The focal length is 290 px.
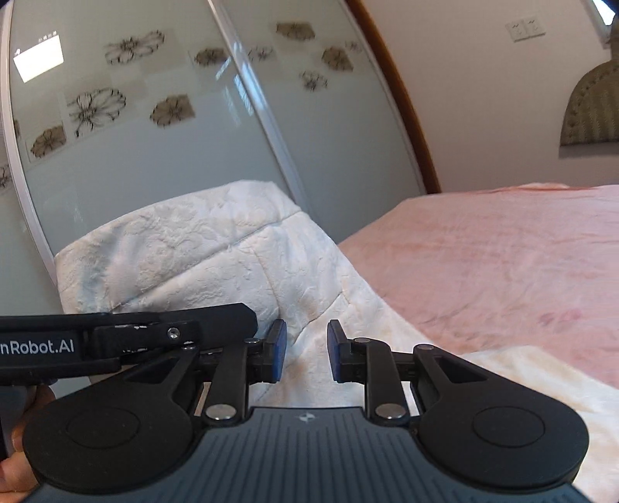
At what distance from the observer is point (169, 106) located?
72.2 centimetres

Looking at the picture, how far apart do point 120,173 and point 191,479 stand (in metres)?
0.844

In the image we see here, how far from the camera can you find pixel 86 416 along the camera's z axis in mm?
46

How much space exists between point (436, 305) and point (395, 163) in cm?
118.8

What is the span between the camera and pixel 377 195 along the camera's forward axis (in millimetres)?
1275

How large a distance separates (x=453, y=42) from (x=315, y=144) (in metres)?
0.886

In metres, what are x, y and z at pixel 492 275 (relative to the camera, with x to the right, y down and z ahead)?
(0.232, 0.021, 0.319)

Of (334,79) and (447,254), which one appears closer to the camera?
(447,254)

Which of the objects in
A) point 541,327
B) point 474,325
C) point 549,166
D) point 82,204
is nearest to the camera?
point 541,327

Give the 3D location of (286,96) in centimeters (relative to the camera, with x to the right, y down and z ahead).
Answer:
(-8.8, -62.2, 98.9)

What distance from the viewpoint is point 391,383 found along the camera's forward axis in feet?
0.229

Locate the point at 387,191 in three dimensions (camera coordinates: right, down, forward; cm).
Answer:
(36.6, -31.8, 131.8)

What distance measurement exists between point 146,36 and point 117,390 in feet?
3.490

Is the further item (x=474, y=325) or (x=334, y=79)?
(x=334, y=79)

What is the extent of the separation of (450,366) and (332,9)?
1.711m

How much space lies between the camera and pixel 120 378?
0.203ft

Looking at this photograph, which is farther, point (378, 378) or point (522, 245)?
point (522, 245)

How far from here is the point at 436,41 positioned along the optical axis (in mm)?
1030

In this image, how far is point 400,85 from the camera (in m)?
1.303

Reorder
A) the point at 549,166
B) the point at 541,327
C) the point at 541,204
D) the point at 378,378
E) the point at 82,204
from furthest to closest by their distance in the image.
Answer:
the point at 549,166
the point at 82,204
the point at 541,204
the point at 541,327
the point at 378,378

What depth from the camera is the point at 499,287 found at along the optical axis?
0.295m

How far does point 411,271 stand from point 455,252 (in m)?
0.077

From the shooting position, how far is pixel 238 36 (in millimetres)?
842
